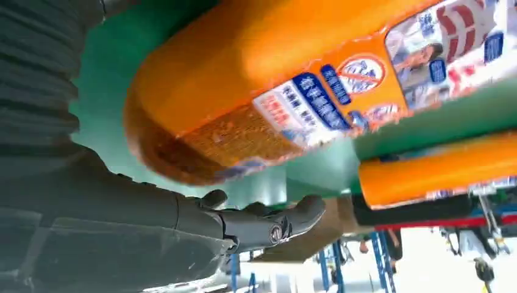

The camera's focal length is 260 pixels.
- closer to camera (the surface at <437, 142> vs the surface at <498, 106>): the surface at <498, 106>
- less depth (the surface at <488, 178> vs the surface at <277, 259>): the surface at <488, 178>
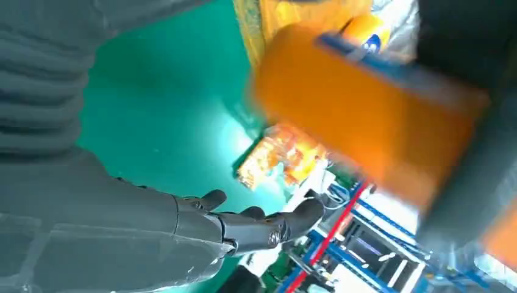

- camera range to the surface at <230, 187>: 518 mm
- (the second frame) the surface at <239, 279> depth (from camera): 834 mm
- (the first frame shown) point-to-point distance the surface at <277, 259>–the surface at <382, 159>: 432 mm
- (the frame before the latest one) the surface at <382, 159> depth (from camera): 398 mm
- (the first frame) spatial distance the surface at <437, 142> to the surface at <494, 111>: 89 mm
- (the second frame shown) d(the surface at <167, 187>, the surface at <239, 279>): 590 mm
